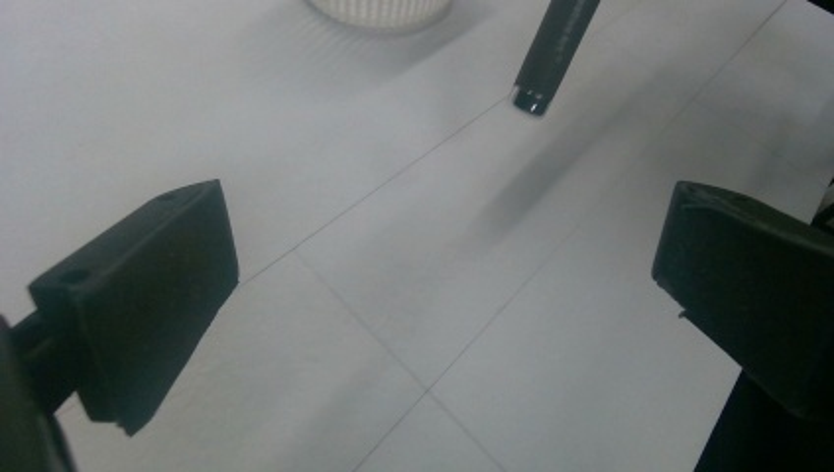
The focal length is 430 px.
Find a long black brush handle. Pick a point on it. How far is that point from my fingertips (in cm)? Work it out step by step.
Where the fingertips would meet: at (436, 217), depth ≈ 10.8 cm
Long black brush handle: at (539, 59), depth ≈ 17.9 cm
Ahead = object depth - fingertip depth = 17.9 - 10.8 = 7.1 cm
Right of the fingertips ≈ 4.7 cm
Down from the fingertips ≈ -7.0 cm
Total distance = √(ahead² + right² + down²) = √(7.1² + 4.7² + (-7.0)²) = 11.0 cm
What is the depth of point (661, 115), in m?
0.308
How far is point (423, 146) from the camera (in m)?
0.257
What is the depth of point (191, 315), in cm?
7.3
